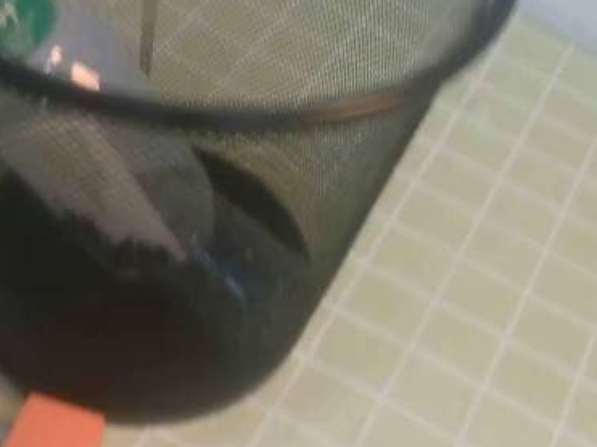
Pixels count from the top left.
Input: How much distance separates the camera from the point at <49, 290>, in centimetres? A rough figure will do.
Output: about 40cm
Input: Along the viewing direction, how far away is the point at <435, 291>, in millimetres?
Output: about 591mm
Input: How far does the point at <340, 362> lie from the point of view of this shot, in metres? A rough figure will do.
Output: about 0.55m
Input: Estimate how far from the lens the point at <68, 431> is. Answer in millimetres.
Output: about 464mm
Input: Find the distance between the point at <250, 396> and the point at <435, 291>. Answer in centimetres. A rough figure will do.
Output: about 14cm
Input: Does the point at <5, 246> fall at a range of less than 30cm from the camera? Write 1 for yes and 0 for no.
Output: 0
